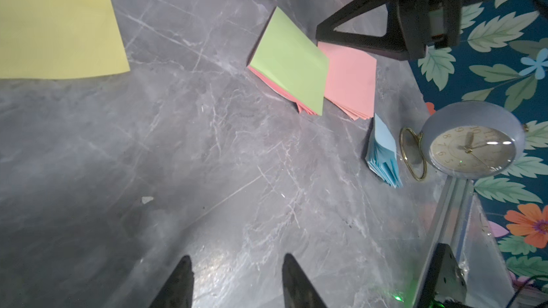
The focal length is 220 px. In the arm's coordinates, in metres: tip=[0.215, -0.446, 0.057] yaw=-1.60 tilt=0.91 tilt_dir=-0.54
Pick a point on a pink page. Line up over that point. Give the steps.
Pink page: at (350, 80)
Where the gripper would land: (203, 251)
Gap right in the image ≈ 0.164 m
Gap up in the image ≈ 0.152 m
Image right, in the arm's axes = (cos(yaw), sin(yaw)) = (cos(-1.60), sin(-1.60)) = (-0.029, -1.000)
Image up, in the arm's axes = (-sin(yaw), cos(yaw)) = (1.000, -0.029)
Move = gap right * image right + gap up * image up = 0.164 * (-0.029, -1.000) + 0.152 * (1.000, -0.029) = (0.147, -0.168) m
Goal = tip + move = (0.215, -0.446) + (0.147, -0.168) = (0.362, -0.614) m
Length of the move = sqrt(0.147^2 + (-0.168)^2) = 0.223 m
Lined up before moving (within 0.02 m)? 0.223 >= 0.02, so no
